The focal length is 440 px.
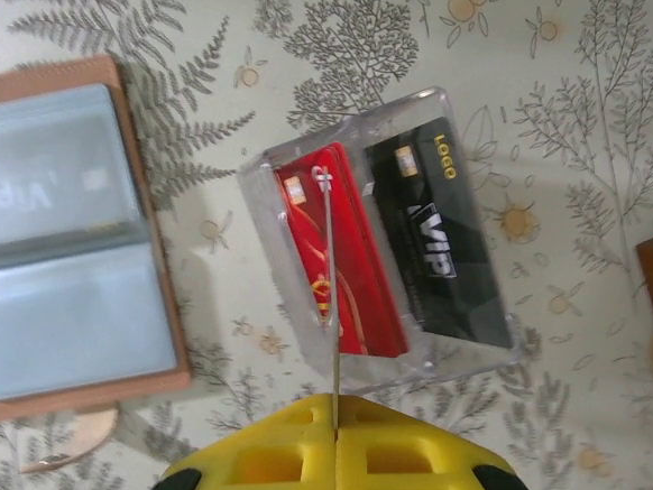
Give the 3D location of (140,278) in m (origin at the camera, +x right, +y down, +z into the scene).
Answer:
(-0.086, 0.016, 0.203)

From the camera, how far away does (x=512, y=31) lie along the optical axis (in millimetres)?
202

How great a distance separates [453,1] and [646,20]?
92 millimetres

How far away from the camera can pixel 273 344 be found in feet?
0.721

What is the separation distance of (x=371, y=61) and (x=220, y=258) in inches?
4.62

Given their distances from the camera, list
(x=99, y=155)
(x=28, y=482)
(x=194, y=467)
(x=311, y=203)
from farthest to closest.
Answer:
(x=28, y=482)
(x=99, y=155)
(x=311, y=203)
(x=194, y=467)

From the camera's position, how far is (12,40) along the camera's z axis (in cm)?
19.7

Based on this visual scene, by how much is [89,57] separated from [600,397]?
0.999ft

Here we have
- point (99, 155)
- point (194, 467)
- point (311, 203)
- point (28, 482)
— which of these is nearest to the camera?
point (194, 467)

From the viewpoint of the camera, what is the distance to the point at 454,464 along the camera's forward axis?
2.43 inches

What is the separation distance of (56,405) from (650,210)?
31.0 cm

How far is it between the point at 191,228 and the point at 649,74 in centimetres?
23.1

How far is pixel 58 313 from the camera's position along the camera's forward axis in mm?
204

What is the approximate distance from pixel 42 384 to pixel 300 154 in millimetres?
166

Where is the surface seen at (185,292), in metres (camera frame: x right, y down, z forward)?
(-0.069, 0.023, 0.215)

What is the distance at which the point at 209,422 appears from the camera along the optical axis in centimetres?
22.4

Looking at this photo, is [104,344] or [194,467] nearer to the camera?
[194,467]

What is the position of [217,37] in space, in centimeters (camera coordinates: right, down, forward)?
(-5.0, -9.4, 20.0)

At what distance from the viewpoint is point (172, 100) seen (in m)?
0.203

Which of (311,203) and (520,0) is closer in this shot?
(311,203)

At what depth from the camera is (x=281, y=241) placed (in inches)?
7.98

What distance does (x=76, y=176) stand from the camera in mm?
195

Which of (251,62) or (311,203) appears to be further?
(251,62)
